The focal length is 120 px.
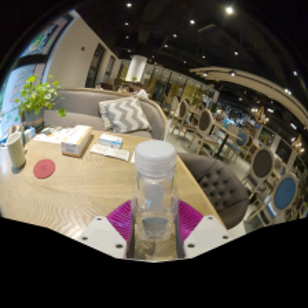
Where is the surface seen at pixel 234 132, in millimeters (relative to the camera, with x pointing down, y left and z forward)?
(-663, -2540, 3148)

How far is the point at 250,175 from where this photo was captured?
4.381 ft

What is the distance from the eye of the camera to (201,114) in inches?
89.39

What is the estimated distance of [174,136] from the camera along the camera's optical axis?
3125mm

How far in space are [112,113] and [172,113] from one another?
111.95 inches

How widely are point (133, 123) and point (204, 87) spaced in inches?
249.17

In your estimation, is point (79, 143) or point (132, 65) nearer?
point (79, 143)

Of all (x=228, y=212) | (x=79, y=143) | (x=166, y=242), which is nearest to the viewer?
(x=166, y=242)

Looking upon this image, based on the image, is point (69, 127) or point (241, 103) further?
point (241, 103)

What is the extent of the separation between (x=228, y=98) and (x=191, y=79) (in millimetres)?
2381

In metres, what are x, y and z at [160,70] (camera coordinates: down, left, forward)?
(-4.168, -0.299, 5.000)

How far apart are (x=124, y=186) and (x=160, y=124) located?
0.94 meters

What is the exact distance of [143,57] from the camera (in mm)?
3782

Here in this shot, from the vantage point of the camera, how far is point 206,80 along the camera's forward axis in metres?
5.09

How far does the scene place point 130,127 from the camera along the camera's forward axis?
1.15m

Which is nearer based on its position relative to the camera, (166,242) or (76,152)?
(166,242)

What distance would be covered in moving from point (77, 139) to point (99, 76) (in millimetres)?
4621

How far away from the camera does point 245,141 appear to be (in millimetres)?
2628

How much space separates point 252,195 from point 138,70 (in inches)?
215.59

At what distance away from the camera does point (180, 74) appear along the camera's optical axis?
16.941ft

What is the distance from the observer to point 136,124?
1190 mm

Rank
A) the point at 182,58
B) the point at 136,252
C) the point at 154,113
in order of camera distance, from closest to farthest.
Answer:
1. the point at 136,252
2. the point at 154,113
3. the point at 182,58

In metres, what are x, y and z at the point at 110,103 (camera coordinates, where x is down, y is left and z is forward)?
(-0.537, 0.469, 1.159)
